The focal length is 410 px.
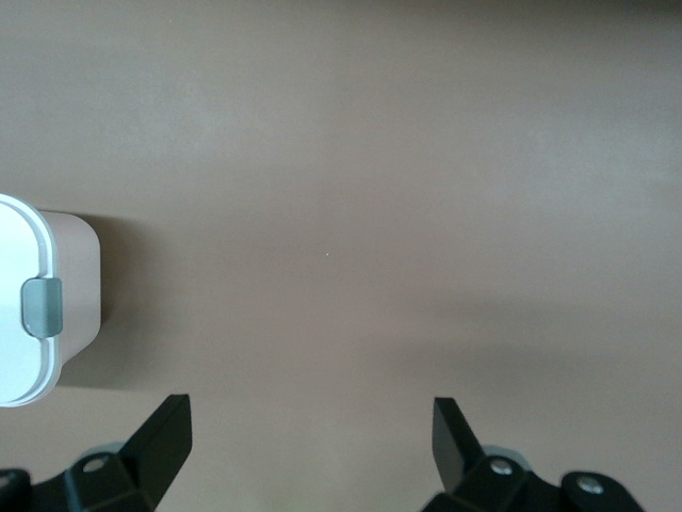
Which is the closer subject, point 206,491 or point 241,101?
point 241,101

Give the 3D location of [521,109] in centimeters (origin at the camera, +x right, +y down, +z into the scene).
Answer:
(24.4, -20.4, 56.3)

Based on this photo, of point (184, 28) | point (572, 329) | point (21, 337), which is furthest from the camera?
point (572, 329)

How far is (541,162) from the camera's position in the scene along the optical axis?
0.573 metres

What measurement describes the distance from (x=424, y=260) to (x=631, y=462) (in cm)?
46.3

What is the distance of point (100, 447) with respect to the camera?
62.9 cm

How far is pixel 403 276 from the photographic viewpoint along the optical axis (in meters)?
0.596

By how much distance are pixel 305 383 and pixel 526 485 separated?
1.782 ft

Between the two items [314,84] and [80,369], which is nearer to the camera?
[314,84]

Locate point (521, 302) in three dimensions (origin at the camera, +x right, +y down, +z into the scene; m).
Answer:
(0.261, 0.066, 0.603)

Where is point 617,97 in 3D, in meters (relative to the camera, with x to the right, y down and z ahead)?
(0.376, -0.220, 0.561)

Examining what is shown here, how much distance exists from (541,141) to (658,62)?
183mm

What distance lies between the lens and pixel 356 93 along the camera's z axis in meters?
0.558

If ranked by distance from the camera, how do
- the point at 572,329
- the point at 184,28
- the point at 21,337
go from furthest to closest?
the point at 572,329
the point at 184,28
the point at 21,337

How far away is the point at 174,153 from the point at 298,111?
182 millimetres

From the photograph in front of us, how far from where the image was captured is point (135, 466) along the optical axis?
0.391ft

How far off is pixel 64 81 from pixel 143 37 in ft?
0.406

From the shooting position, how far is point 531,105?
562 mm

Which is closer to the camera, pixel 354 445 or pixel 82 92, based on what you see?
pixel 82 92

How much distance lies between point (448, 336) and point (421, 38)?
41.7 centimetres

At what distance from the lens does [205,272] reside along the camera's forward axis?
1.947 feet

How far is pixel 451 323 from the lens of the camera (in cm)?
60.7

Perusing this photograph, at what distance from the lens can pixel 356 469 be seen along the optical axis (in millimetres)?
641
